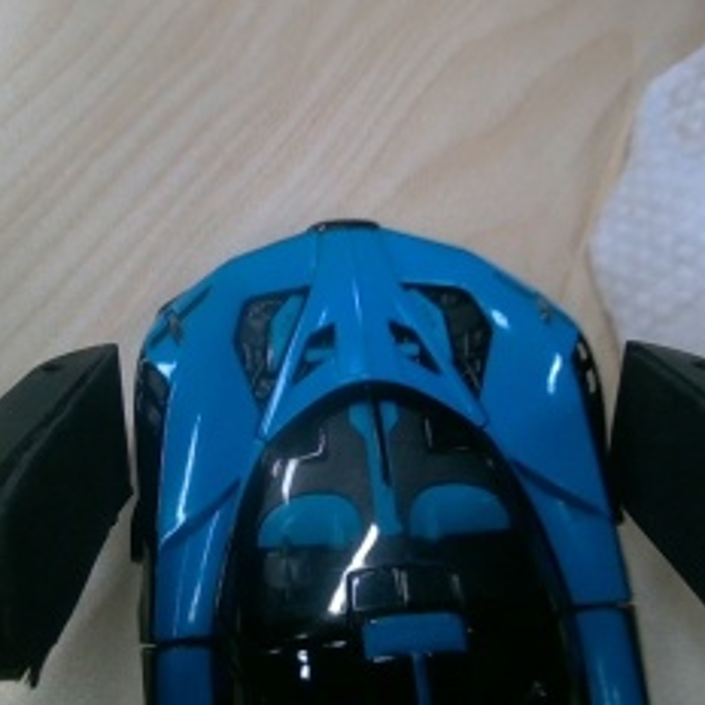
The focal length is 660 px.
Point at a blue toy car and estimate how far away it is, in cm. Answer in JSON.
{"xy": [378, 551], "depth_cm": 7.3}
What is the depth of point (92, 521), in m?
0.08
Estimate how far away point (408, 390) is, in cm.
8.2
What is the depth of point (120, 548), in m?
0.10
